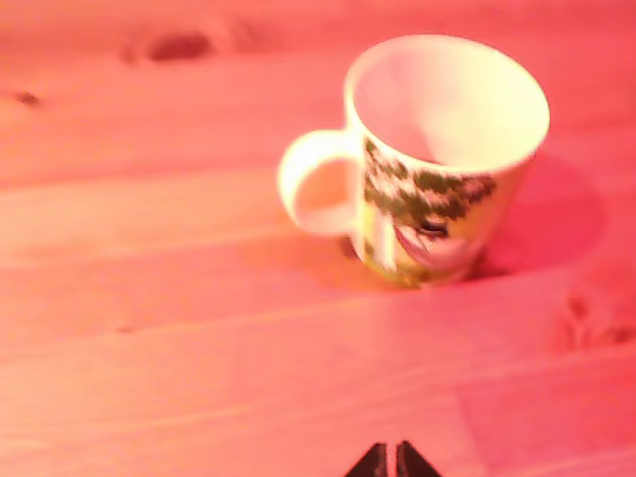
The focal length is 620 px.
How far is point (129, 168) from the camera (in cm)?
32.0
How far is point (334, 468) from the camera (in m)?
0.243
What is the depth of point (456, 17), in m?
0.423
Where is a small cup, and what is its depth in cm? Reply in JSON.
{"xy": [447, 118], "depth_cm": 29.2}
